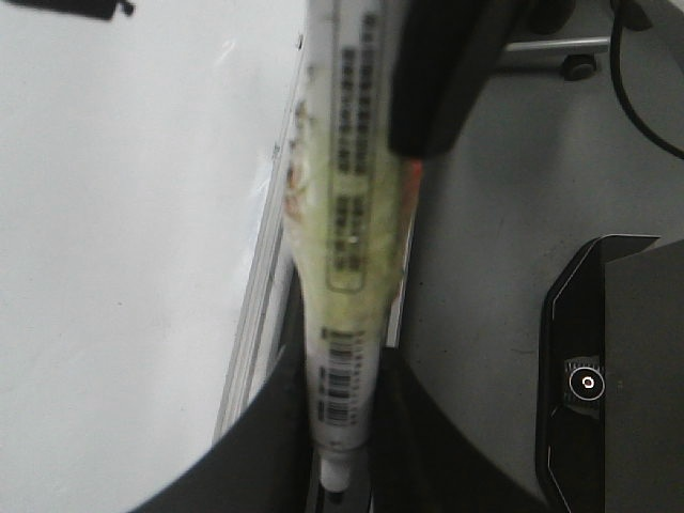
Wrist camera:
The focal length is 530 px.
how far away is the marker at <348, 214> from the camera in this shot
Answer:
Depth: 75 millimeters.
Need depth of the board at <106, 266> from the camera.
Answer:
Roughly 225 millimeters from the viewpoint.
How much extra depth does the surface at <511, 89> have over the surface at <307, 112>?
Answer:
By about 1107 millimeters.
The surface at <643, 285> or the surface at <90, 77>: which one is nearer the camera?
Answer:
The surface at <90, 77>, I think.
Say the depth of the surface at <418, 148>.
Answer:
67 millimeters from the camera.
